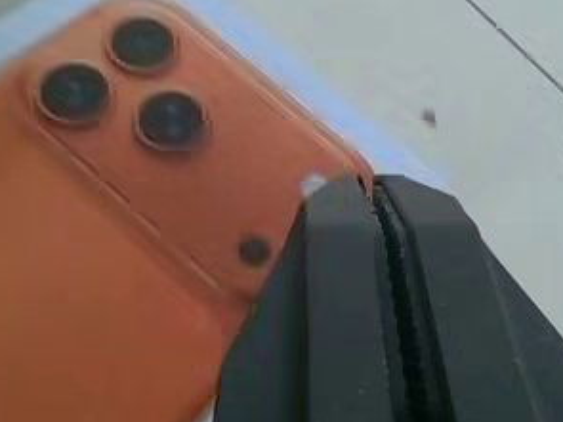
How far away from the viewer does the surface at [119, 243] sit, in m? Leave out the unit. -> 0.179
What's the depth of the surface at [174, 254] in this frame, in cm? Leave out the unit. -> 18.0
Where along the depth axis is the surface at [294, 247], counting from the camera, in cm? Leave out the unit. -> 7.8
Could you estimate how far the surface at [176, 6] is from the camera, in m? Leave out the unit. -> 0.218
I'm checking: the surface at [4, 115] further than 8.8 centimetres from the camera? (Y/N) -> Y
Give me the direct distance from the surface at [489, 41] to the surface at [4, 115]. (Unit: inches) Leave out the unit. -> 6.7
